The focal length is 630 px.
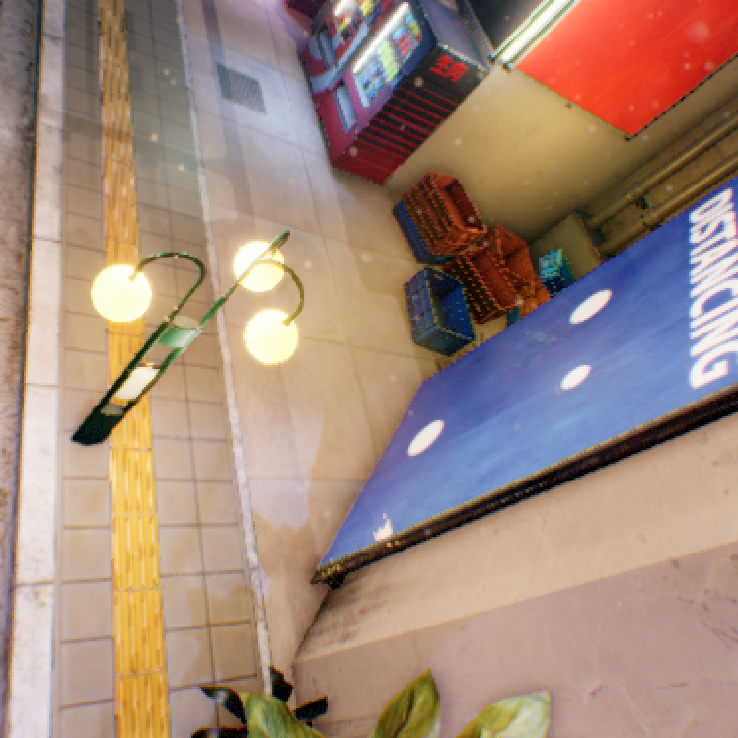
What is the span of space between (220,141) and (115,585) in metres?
5.03

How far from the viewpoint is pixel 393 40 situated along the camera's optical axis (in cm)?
775

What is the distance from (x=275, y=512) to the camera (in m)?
5.22

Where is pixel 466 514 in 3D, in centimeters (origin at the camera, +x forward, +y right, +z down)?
(401, 56, 86)

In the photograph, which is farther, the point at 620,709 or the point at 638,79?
the point at 638,79

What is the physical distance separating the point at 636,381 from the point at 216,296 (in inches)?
147

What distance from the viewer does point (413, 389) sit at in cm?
712

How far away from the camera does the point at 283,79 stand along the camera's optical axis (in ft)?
28.2

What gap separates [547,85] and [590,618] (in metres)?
6.67

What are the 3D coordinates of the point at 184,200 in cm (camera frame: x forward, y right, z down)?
(622, -192, -175)

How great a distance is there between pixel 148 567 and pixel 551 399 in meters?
2.94

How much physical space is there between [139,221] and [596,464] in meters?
4.45

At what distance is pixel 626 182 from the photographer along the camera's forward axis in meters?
9.99

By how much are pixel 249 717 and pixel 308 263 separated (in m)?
4.76

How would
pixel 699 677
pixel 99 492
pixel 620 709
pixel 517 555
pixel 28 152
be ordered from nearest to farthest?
1. pixel 699 677
2. pixel 620 709
3. pixel 517 555
4. pixel 99 492
5. pixel 28 152

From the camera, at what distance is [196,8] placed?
8080mm

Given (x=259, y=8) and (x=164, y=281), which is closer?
(x=164, y=281)

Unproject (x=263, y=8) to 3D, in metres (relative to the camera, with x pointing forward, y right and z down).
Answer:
(9.25, -1.66, -5.61)

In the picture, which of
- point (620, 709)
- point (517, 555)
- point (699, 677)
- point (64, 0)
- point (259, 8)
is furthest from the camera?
point (259, 8)

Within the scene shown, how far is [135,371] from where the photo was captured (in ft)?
12.2

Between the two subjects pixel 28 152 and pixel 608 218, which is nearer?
pixel 28 152

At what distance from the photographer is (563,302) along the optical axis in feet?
18.3

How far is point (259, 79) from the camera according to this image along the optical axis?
323 inches
